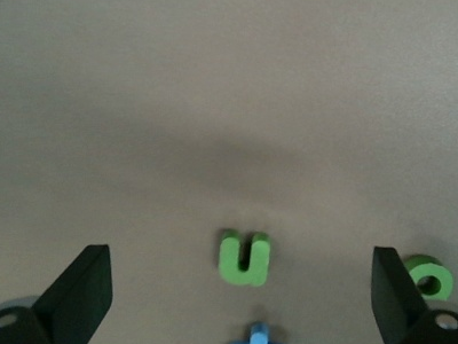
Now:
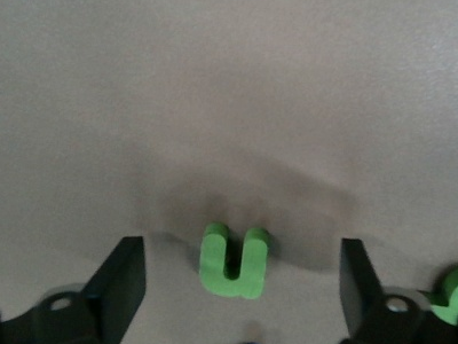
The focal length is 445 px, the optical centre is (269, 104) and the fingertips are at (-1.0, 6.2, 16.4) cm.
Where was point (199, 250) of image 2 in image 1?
[219, 249]
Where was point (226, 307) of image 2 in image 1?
[238, 294]
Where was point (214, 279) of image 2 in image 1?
[230, 271]
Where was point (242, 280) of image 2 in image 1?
[250, 272]
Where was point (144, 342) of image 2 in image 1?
[174, 324]
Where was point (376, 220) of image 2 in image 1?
[348, 225]
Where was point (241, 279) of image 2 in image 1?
[250, 271]
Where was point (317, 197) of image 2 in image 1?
[305, 209]
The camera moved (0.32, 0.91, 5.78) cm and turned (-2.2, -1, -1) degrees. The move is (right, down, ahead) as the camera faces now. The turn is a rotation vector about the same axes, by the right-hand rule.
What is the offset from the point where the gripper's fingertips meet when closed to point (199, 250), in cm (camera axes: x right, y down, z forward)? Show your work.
Match in image 1: (219, 249)
Lens distortion: small
Corrected for the turn = (219, 249) rotated by (2.2, 1, 1) degrees = (225, 229)
Parallax in x = 225 - 199 = 26 px
Pixels from centre = 225 - 269 = -44 px
Depth = (focal length * move right - pixels from centre * move ahead) / parallax = (445 * 0.32 - (-44) * 5.78) / 26 = (142.4 - (-254.32)) / 26 = 396.72 / 26 = 15.3 cm
Right of the camera = (x - centre x) * depth / focal length = (199 - 269) * 15.3 / 445 = -2.4 cm
Down from the camera = (y - centre y) * depth / focal length = (250 - 104) * 15.3 / 445 = 5.0 cm
From the fingertips = (right, down, depth) - fingertips = (-2.4, 5.0, 15.3) - (-1.0, 6.2, 16.4) = (-1.4, -1.2, -1.1) cm
Would closing now pinch that exact spot? maybe
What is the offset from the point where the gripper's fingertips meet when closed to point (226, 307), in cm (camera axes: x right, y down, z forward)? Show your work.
Match in image 1: (238, 294)
Lens distortion: small
Corrected for the turn = (238, 294) rotated by (2.2, 1, 1) degrees = (243, 273)
Parallax in y = 273 - 307 = -34 px
Pixels from centre = 273 - 104 = 169 px
Depth = (focal length * move down - pixels from centre * move ahead) / parallax = (445 * 0.91 - 169 * 5.78) / (-34) = (404.95 - 976.82) / (-34) = -571.87 / (-34) = 16.8 cm
Right of the camera = (x - centre x) * depth / focal length = (226 - 269) * 16.8 / 445 = -1.6 cm
Down from the camera = (y - centre y) * depth / focal length = (307 - 104) * 16.8 / 445 = 7.7 cm
From the fingertips = (right, down, depth) - fingertips = (-1.6, 7.7, 16.8) - (-1.0, 6.2, 16.4) = (-0.6, 1.5, 0.4) cm
Would closing now pinch that exact spot? maybe
